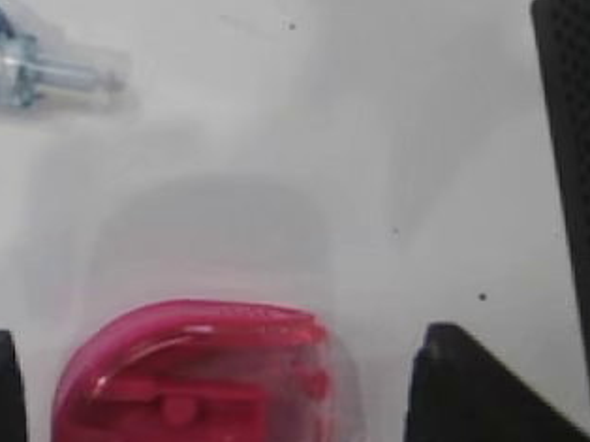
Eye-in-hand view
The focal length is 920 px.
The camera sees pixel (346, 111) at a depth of 147 mm.
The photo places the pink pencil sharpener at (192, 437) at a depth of 131 mm.
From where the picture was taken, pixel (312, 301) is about 148 mm away.
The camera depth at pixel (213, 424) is 132 mm.
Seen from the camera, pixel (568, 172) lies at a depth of 153 mm.
